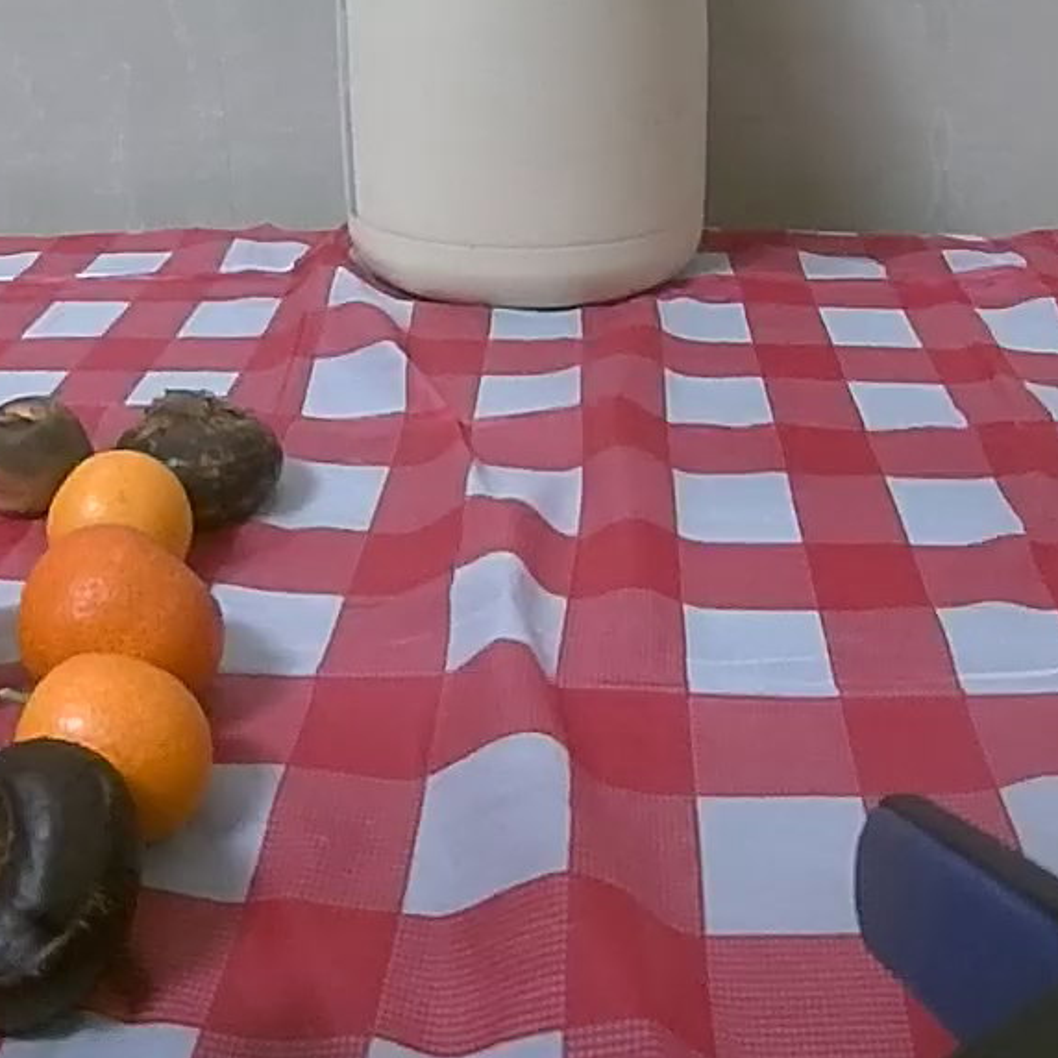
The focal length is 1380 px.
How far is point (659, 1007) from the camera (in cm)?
18.4
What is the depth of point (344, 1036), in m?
0.188
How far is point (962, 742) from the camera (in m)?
0.241
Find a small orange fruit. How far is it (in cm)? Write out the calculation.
Position in the image: (115, 487)
Opposite edges: (58, 492), (191, 508)
Size in pixels = sqrt((191 - 58)^2 + (508 - 492)^2) = 134 px
Physical size: about 2.9 cm
Distance = focal length * physical size / size in pixels = 1380 * 2.9 / 134 = 29.9 cm
